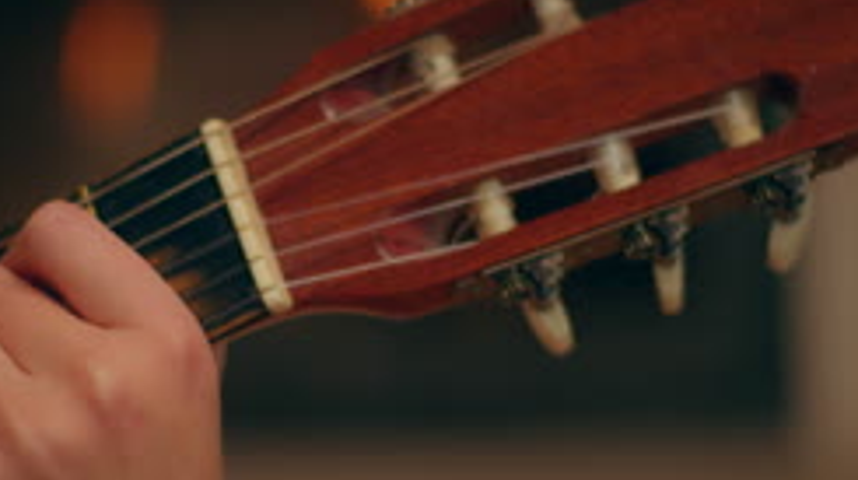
Depth to the tuning peg near (527, 275), please.
[A] 21.2 inches
[B] 10.8 inches
Answer:
B
What depth would a depth sensor at the camera report for the guitar headstock near (590, 99)?
[A] 5.9 inches
[B] 11.0 inches
[C] 3.2 inches
Answer:
B
How far does point (239, 204) lie from the point of view of this shot?
[A] 24.0 inches
[B] 50.7 inches
[C] 11.4 inches
[D] 5.4 inches
Answer:
C
Estimate how far from the lens point (831, 99) is.
[A] 3.1 inches
[B] 5.6 inches
[C] 1.7 inches
[D] 10.1 inches
Answer:
D
camera to point (330, 257) distance pls
[A] 11.5 inches
[B] 5.2 inches
[C] 25.1 inches
[D] 55.0 inches
Answer:
A
From the camera, how far is point (481, 127)?
[A] 22.6 inches
[B] 11.2 inches
Answer:
B
Next, the distance between the tuning peg near (527, 275) and the guitar headstock near (590, 99).
[A] 0.6 inches
[B] 1.3 inches
[C] 0.9 inches
[D] 2.0 inches
Answer:
D
